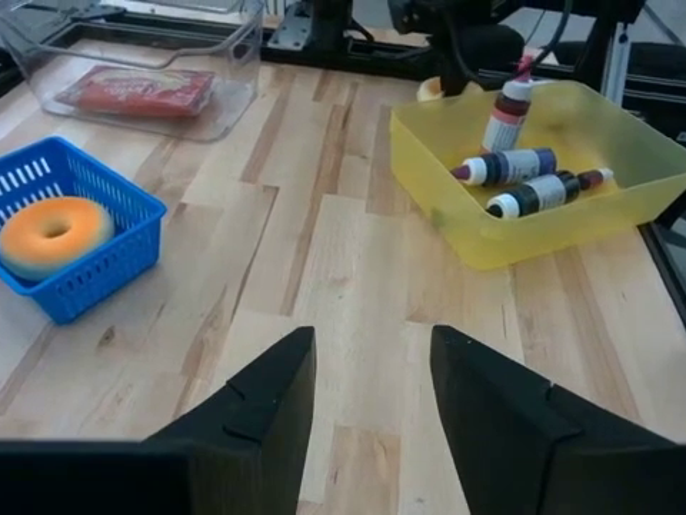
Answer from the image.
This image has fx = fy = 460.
Tell me which of the yellow bin located at (545,231) and the spot at pixel (147,159) is more distant from the lens.
The spot at pixel (147,159)
Can you tell how far the orange doughnut located at (53,232) is from the camera? Use inches.
14.0in
Say how far the orange doughnut located at (53,232) is from the yellow bin located at (545,231). Use inches.
15.9in
